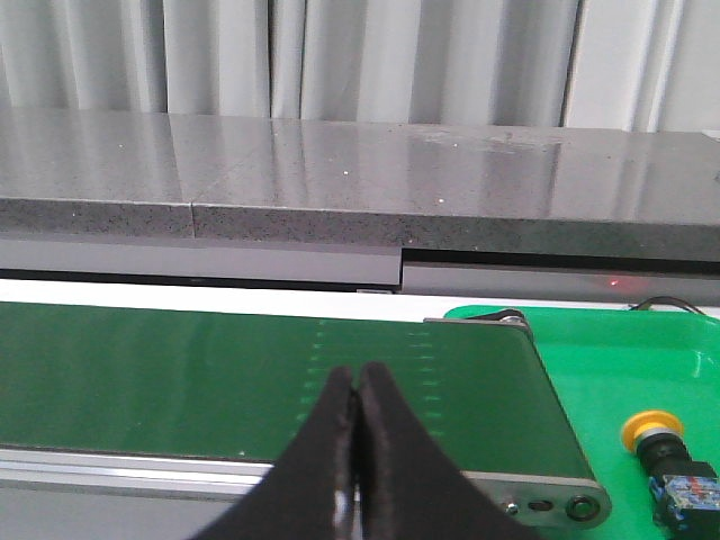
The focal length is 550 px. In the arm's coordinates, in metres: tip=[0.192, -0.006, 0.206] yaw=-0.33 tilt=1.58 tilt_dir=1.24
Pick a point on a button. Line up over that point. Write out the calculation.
Button: pixel (666, 455)
Spot straight below the gripper: below the picture
Gap right in the picture ~ 0.185 m
Gap up in the picture ~ 0.187 m
Picture right, in the arm's axes = (cos(yaw), sin(yaw)) = (cos(-0.33), sin(-0.33)) = (0.946, -0.324)
Picture up, in the arm's axes = (-sin(yaw), cos(yaw)) = (0.324, 0.946)
Move = gap right * picture right + gap up * picture up = 0.185 * (0.946, -0.324) + 0.187 * (0.324, 0.946) = (0.236, 0.117) m
Target = tip + move = (0.192, -0.006) + (0.236, 0.117) = (0.428, 0.111) m
Length of the move = sqrt(0.236**2 + 0.117**2) = 0.263 m
Already lined up (within 0.02 m)? 0.263 >= 0.02, so no
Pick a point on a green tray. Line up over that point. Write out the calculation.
Green tray: pixel (614, 371)
Spot straight below the gripper: below the picture
Gap right in the picture ~ 0.214 m
Gap up in the picture ~ 0.321 m
Picture right, in the arm's axes = (cos(yaw), sin(yaw)) = (cos(-0.33), sin(-0.33)) = (0.946, -0.324)
Picture up, in the arm's axes = (-sin(yaw), cos(yaw)) = (0.324, 0.946)
Move = gap right * picture right + gap up * picture up = 0.214 * (0.946, -0.324) + 0.321 * (0.324, 0.946) = (0.306, 0.234) m
Target = tip + move = (0.192, -0.006) + (0.306, 0.234) = (0.498, 0.228) m
Length of the move = sqrt(0.306**2 + 0.234**2) = 0.385 m
Already lined up (within 0.02 m)? 0.385 >= 0.02, so no
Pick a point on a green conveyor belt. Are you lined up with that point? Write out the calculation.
Green conveyor belt: pixel (226, 383)
Spot straight below the gripper: below the picture
Gap right in the picture ~ -0.084 m
Gap up in the picture ~ 0.191 m
Picture right, in the arm's axes = (cos(yaw), sin(yaw)) = (cos(-0.33), sin(-0.33)) = (0.946, -0.324)
Picture up, in the arm's axes = (-sin(yaw), cos(yaw)) = (0.324, 0.946)
Move = gap right * picture right + gap up * picture up = -0.084 * (0.946, -0.324) + 0.191 * (0.324, 0.946) = (-0.018, 0.208) m
Target = tip + move = (0.192, -0.006) + (-0.018, 0.208) = (0.174, 0.202) m
Length of the move = sqrt((-0.018)**2 + 0.208**2) = 0.209 m
Lined up (within 0.02 m)? 0.209 >= 0.02, so no
